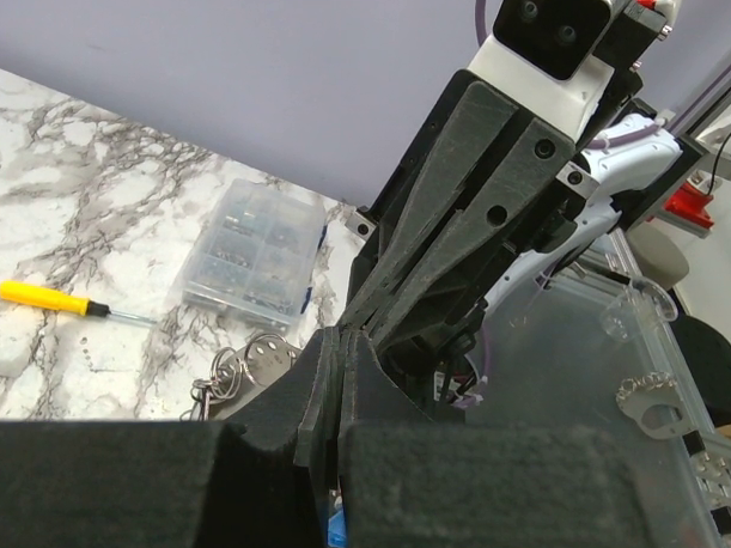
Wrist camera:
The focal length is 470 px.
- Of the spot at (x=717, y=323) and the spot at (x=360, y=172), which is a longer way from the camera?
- the spot at (x=717, y=323)
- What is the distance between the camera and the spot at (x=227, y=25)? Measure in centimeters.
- 62.8 cm
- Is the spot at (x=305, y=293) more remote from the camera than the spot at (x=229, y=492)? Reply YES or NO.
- YES
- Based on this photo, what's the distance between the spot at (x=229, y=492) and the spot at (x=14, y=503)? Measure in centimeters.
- 1.4 cm
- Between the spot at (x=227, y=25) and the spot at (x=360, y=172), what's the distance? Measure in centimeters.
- 27.9 cm
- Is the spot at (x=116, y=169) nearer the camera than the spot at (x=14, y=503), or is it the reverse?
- the spot at (x=14, y=503)
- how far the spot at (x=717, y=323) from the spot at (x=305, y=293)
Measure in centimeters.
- 265.9 cm
